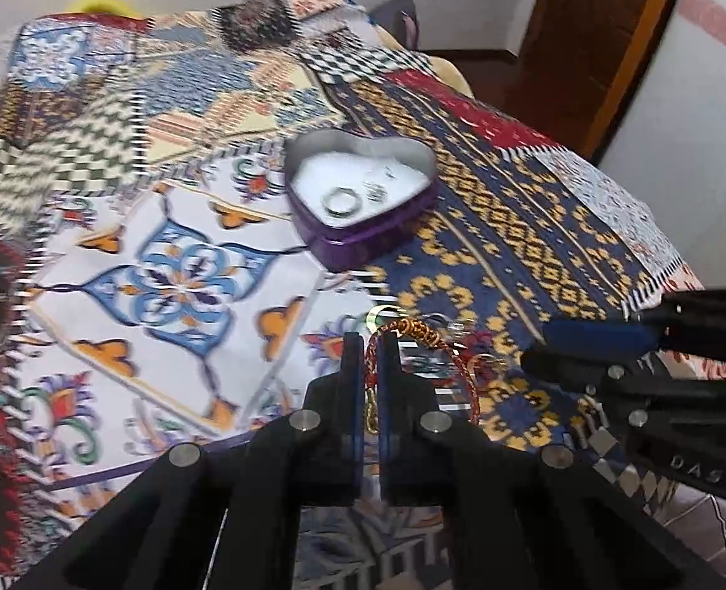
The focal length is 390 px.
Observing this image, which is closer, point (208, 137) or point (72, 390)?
point (72, 390)

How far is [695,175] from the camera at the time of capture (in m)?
0.748

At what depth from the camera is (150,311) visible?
187 mm

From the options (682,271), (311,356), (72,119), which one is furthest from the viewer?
(72,119)

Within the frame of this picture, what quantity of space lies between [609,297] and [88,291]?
11.99 inches

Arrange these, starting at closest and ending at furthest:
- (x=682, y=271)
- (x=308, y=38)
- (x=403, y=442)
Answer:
(x=403, y=442)
(x=682, y=271)
(x=308, y=38)

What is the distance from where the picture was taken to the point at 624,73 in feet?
2.669

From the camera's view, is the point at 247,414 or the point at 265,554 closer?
the point at 265,554

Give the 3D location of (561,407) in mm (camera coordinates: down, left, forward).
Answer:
(60, -100, 175)

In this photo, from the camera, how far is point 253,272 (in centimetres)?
21.7

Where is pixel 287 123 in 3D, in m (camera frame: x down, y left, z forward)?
(-0.141, 0.064, 0.296)

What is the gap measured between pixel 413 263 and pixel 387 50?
1.314 feet

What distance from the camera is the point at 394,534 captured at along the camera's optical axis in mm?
133

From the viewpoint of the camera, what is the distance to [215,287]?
0.208m

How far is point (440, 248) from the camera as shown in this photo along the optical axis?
230 millimetres

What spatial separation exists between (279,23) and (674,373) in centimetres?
76.7

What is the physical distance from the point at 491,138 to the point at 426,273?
16.2cm

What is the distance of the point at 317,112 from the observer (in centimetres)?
30.9

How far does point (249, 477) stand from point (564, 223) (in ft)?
0.841

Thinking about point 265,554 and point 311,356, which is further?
point 311,356

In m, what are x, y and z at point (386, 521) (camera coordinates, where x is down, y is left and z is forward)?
(0.091, -0.009, 0.137)

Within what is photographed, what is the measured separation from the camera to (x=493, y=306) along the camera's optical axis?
21.0cm

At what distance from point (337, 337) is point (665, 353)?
0.209m
